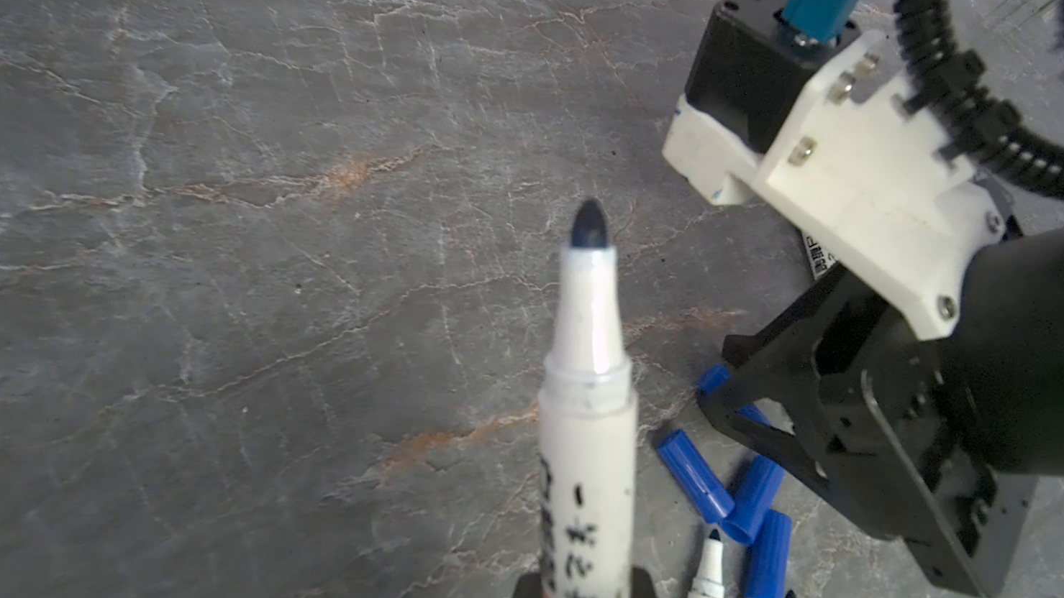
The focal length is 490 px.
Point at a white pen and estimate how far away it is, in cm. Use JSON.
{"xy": [590, 425], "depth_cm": 6.1}
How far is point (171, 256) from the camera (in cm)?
15.5
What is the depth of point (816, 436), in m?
0.140
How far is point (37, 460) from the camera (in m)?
0.130
